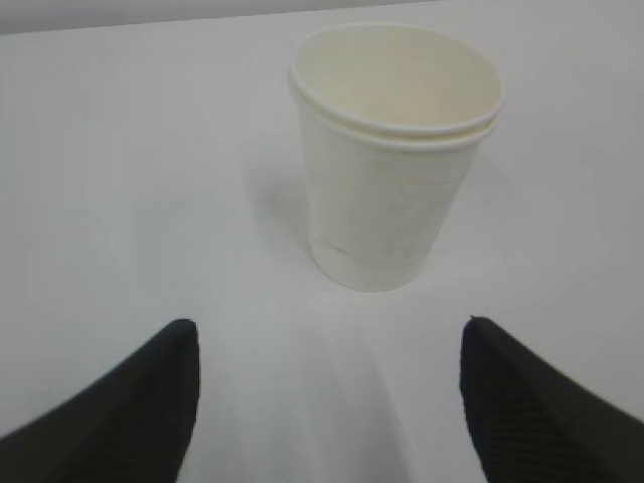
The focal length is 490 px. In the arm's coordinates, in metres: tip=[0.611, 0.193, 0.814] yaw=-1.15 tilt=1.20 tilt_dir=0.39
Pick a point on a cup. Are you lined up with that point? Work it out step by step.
Cup: at (392, 151)
Going straight down, the gripper lands at: (317, 461)
Gap right in the image ≈ 0.016 m
Gap up in the image ≈ 0.054 m
Image right, in the arm's axes = (cos(yaw), sin(yaw)) = (cos(-1.15), sin(-1.15)) = (0.408, -0.913)
Image up, in the arm's axes = (-sin(yaw), cos(yaw)) = (0.913, 0.408)
Move = gap right * image right + gap up * image up = 0.016 * (0.408, -0.913) + 0.054 * (0.913, 0.408) = (0.056, 0.007) m
New position = tip + move = (0.611, 0.193) + (0.056, 0.007) = (0.667, 0.200) m
Distance to move = sqrt(0.056^2 + 0.007^2) = 0.056 m
Lined up (within 0.02 m)? 0.056 >= 0.02, so no
